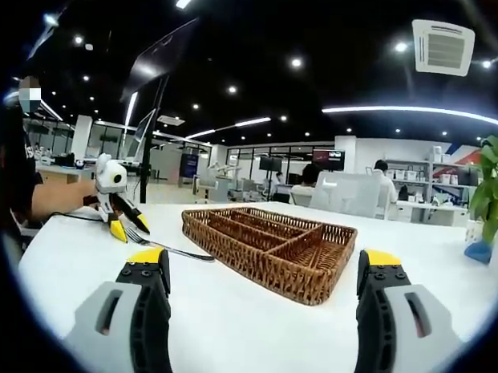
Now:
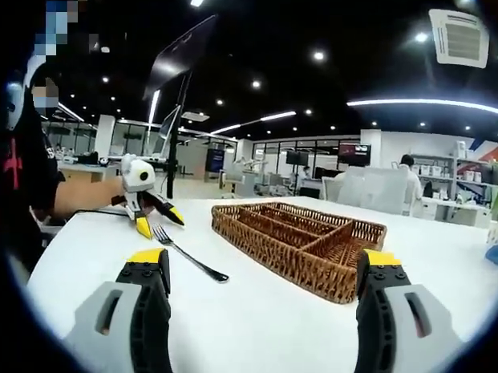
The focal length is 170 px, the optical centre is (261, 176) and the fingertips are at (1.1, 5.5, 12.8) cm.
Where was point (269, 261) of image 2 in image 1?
[237, 265]
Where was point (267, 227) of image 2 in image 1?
[236, 231]
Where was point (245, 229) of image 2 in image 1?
[213, 233]
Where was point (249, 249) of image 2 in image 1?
[218, 252]
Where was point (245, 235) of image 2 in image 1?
[214, 239]
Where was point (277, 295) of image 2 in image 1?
[246, 297]
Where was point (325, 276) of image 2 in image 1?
[293, 278]
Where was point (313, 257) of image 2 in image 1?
[279, 259]
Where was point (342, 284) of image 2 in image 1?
[309, 285]
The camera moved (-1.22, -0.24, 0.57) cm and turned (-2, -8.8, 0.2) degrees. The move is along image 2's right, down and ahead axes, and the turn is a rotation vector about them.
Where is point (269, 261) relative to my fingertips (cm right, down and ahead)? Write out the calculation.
Same point in image 1: (237, 265)
Lens distortion: too large to triangulate
Estimated depth ~ 24.3 cm
Right of the camera ~ 1.4 cm
Down from the camera ~ 13.5 cm
Offset = (right, down, depth) - fingertips = (1.4, 13.5, 24.3) - (1.1, 5.5, 12.8) = (0.3, 8.0, 11.5) cm
Would closing now pinch that exact spot? no
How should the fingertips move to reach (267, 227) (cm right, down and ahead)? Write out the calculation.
Same point in image 1: (236, 231)
Lens distortion: small
With the camera's turn undone = (236, 231) rotated by (2, 8.8, -0.2) degrees = (263, 224)
Parallax in x = 263 - 267 = -4 px, too small to triangulate
Estimated depth ~ 36.7 cm
Right of the camera ~ 1.4 cm
Down from the camera ~ 11.4 cm
Offset = (right, down, depth) - fingertips = (1.4, 11.4, 36.7) - (1.1, 5.5, 12.8) = (0.3, 5.9, 23.9) cm
Would closing now pinch that exact spot? no
